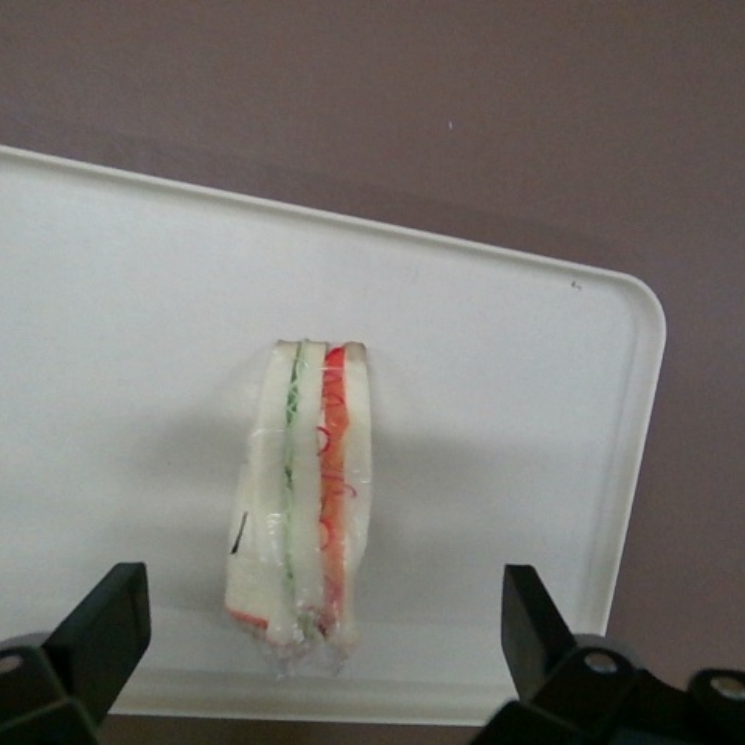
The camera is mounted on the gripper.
From the wrist camera view, how far is the tray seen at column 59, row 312 from the fingertips in cm? My estimate: 19.9 centimetres.
